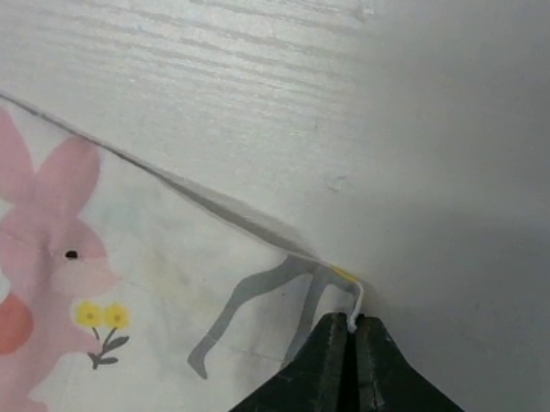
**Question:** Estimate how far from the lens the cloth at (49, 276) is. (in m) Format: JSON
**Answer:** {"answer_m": 0.157}

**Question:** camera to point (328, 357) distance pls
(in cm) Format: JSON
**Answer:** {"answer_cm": 10.8}

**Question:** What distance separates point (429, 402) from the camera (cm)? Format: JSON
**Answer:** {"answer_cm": 8.5}

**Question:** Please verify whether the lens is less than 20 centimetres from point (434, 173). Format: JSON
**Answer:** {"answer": true}

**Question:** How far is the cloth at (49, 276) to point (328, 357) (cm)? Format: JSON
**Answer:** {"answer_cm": 8.2}

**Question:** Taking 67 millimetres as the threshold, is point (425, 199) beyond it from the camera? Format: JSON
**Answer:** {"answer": true}

